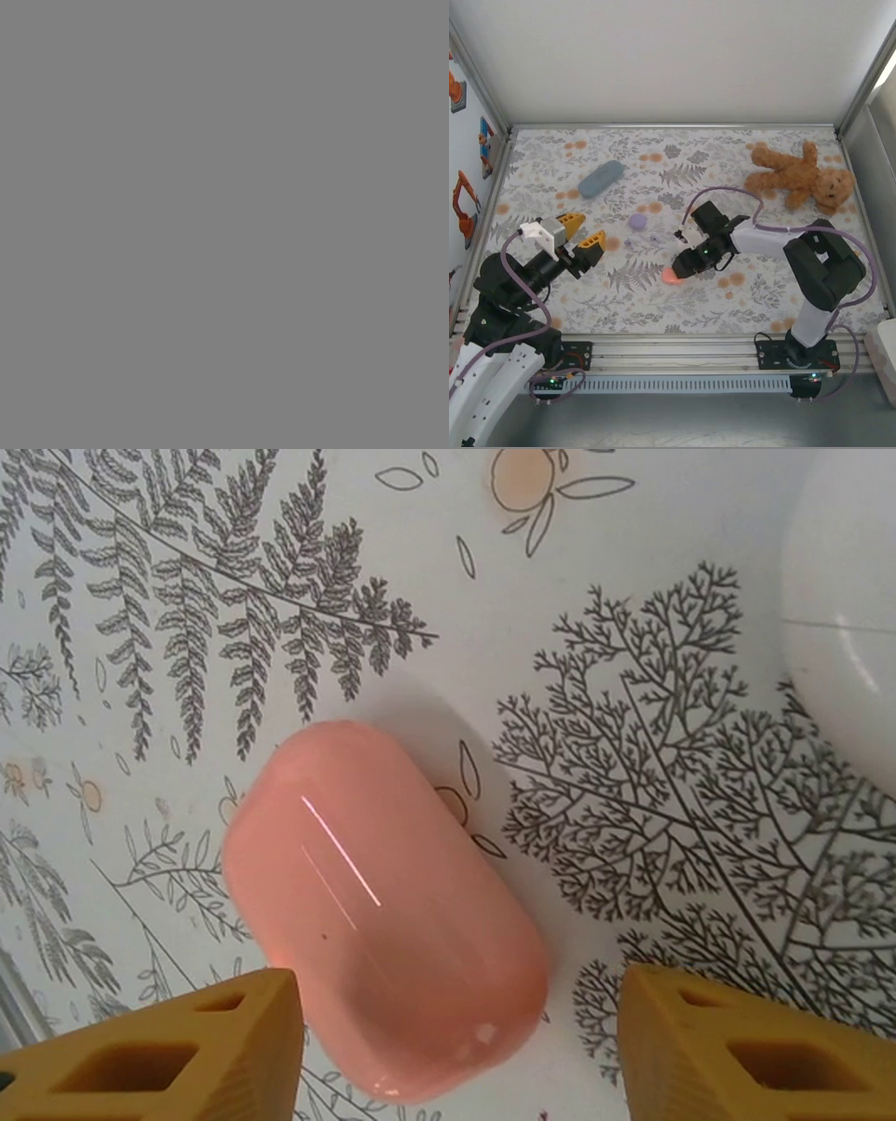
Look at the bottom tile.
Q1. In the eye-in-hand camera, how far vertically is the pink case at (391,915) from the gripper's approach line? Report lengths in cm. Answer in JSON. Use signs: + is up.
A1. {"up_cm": 0.8}

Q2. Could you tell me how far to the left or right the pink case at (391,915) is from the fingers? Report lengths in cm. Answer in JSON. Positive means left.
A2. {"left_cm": 1.0}

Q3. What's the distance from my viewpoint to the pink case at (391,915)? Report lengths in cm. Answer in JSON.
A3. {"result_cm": 9.8}

